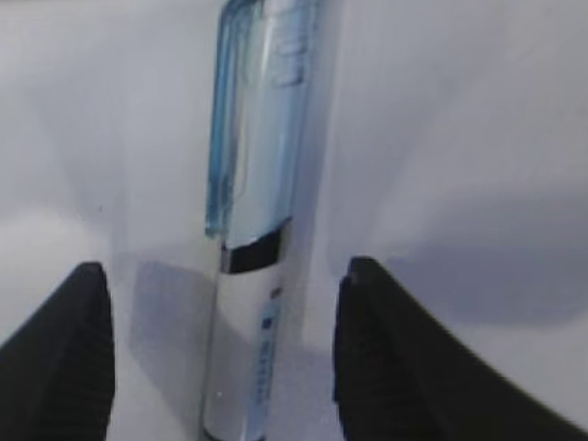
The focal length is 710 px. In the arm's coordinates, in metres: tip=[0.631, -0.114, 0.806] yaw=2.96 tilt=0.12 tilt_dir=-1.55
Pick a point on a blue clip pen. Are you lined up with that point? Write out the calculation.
Blue clip pen: at (269, 19)
Spot straight below the gripper: (221, 278)
Offset right in the image ≈ 0.007 m
Offset up in the image ≈ 0.043 m
Image right, in the arm's axes = (cos(yaw), sin(yaw)) = (cos(2.96), sin(2.96)) = (-0.984, 0.181)
Image up, in the arm's axes = (-sin(yaw), cos(yaw)) = (-0.181, -0.984)
Move = offset right × image right + offset up × image up = 0.007 × (-0.984, 0.181) + 0.043 × (-0.181, -0.984) = (-0.015, -0.041) m
Target = tip + move = (0.631, -0.114) + (-0.015, -0.041) = (0.616, -0.155) m
Distance to move = √((-0.015)² + (-0.041)²) = 0.044 m
Lined up (within 0.02 m)? 0.044 ≥ 0.02, so no
